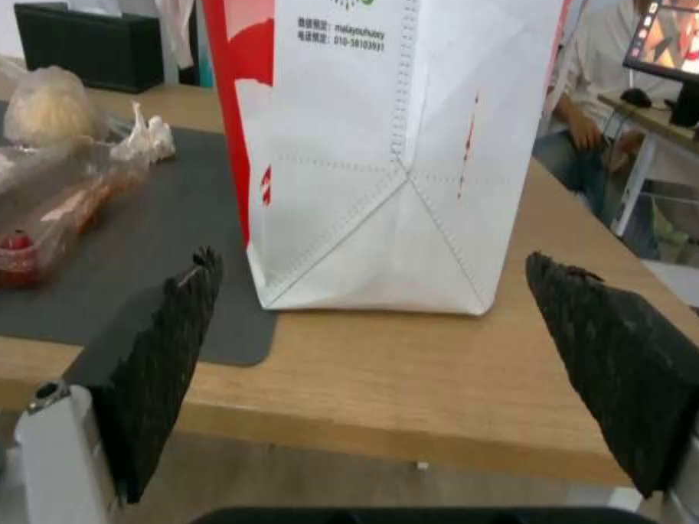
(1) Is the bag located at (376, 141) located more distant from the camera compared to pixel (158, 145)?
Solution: no
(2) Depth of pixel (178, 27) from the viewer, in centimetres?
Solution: 31.6 centimetres
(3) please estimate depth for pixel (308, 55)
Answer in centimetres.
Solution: 24.8 centimetres
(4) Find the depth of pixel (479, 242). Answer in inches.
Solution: 11.8 inches
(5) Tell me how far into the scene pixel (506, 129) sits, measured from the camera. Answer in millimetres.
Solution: 274 millimetres
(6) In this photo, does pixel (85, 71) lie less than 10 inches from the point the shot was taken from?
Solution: no
